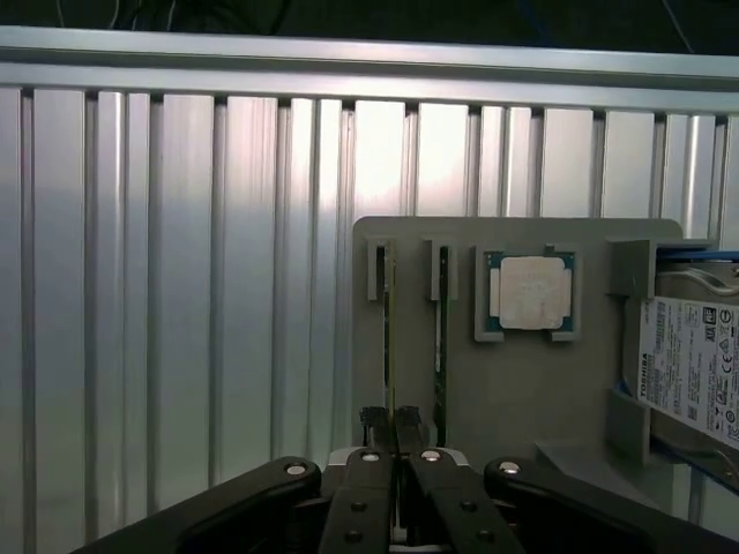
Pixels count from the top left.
<question>Tell me how far it is between the point at column 292, row 519 and the point at column 183, row 367. (Unit: m) No need to be exact.</question>
<answer>0.22 m</answer>
<question>how far away is the holder seen at column 508, row 392 from the point at column 368, row 247
(Unit: m) No need to be exact.</question>
<answer>0.13 m</answer>
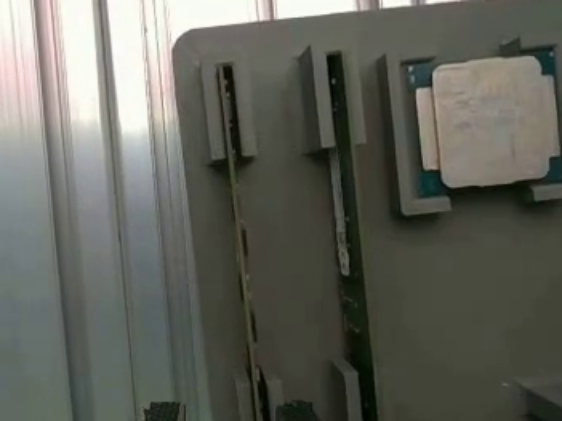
<question>Tell me how far it is between the grey plastic tray seen at column 490, row 319 and the point at column 541, row 53. (Unit: m) No need to be exact.</question>
<answer>0.10 m</answer>
<question>how far away is the point at column 340, row 68 from the point at column 133, row 132
(Unit: m) No need to be exact.</question>
<answer>0.08 m</answer>
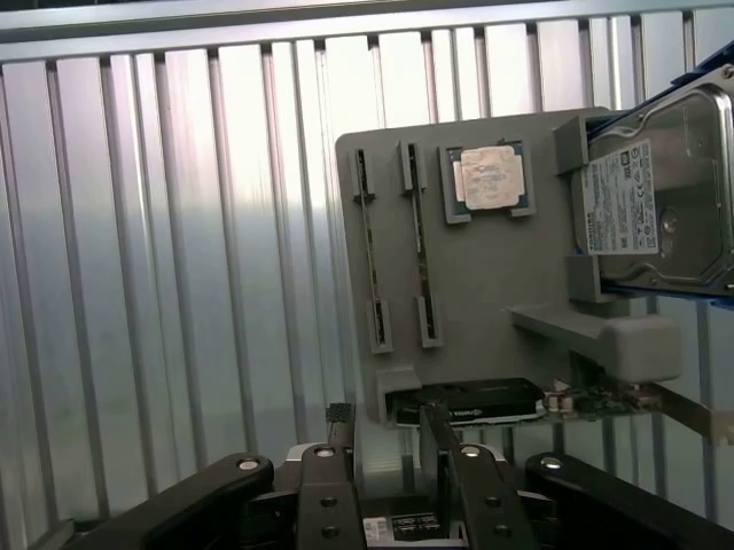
<question>Tell me how far it is between the point at column 526, row 33 and the card seen at column 482, row 401. (Unit: m) No need to be exact.</question>
<answer>0.27 m</answer>
<question>how far away is the point at column 411, row 293 from the point at column 248, row 384
(Unit: m) No need to be exact.</question>
<answer>0.14 m</answer>
